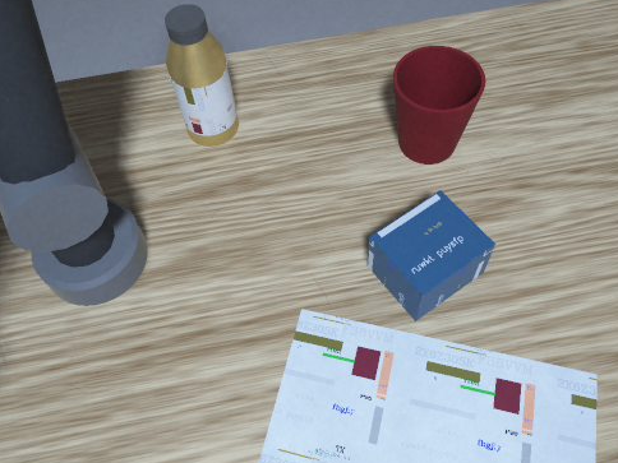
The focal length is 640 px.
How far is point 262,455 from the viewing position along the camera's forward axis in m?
0.425

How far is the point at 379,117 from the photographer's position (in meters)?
0.567

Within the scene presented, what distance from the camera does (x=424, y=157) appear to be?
529mm

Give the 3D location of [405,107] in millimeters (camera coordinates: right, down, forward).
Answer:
(73, -94, 482)

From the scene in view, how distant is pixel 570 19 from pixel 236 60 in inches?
12.88

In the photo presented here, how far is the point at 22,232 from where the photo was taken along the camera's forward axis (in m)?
0.387

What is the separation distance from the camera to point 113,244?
471 millimetres

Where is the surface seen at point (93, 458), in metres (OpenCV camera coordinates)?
(-0.145, 0.153, 0.428)

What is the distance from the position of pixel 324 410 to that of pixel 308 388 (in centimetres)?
1.9

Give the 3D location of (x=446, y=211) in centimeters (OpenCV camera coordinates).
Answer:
(9.9, -1.5, 46.1)

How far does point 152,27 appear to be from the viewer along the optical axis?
2010mm

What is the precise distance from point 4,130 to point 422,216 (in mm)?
278

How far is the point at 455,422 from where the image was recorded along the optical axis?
43.1 cm

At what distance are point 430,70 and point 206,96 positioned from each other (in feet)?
0.602

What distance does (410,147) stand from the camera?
52.5cm

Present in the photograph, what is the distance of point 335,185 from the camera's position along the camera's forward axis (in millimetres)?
532
